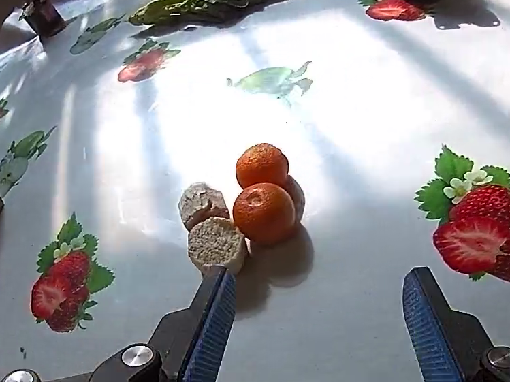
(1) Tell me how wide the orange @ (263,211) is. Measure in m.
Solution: About 0.032 m
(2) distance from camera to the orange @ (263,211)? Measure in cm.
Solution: About 21.4 cm
